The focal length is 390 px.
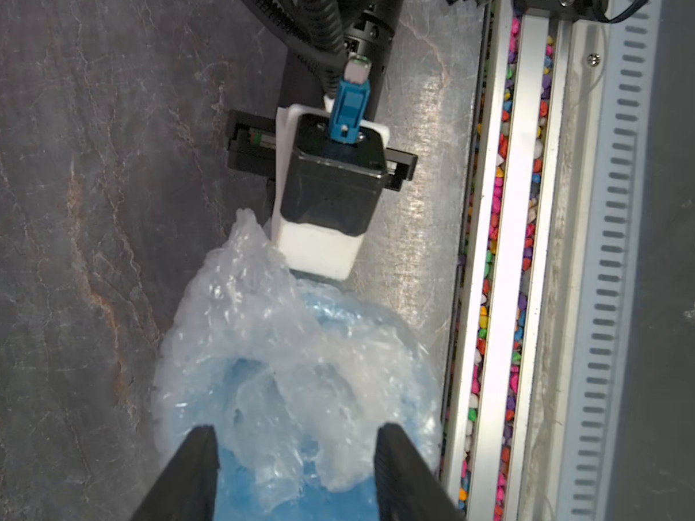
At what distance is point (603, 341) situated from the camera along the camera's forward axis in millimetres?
345

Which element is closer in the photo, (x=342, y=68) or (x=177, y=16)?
(x=342, y=68)

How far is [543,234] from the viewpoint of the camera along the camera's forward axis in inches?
13.08

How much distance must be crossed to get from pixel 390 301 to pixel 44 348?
26.2 cm

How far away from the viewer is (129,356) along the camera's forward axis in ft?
0.896

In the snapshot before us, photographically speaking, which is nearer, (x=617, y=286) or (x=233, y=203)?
(x=233, y=203)

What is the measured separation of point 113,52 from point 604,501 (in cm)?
50.0

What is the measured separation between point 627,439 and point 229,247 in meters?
0.368

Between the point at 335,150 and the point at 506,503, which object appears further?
the point at 506,503

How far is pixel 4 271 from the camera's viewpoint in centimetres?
25.0

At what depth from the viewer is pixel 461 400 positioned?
33.0 centimetres

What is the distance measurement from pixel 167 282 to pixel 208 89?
5.46 inches

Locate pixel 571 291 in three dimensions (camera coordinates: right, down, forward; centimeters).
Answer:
(17.0, 2.1, 33.7)

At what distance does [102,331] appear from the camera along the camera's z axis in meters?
0.268

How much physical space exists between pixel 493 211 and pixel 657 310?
14.9 cm

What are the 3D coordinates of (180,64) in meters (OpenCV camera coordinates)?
(-0.124, -0.137, 0.263)

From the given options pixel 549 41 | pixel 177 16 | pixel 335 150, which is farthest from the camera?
pixel 549 41

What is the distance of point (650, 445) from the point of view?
0.359m

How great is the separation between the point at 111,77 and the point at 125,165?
2.44 inches

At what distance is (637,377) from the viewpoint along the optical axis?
353 mm

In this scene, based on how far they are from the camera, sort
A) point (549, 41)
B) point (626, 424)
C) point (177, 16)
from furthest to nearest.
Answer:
point (626, 424) → point (549, 41) → point (177, 16)

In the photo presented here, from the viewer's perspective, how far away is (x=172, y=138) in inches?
10.48

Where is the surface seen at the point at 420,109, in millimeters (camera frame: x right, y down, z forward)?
(54, -109, 302)
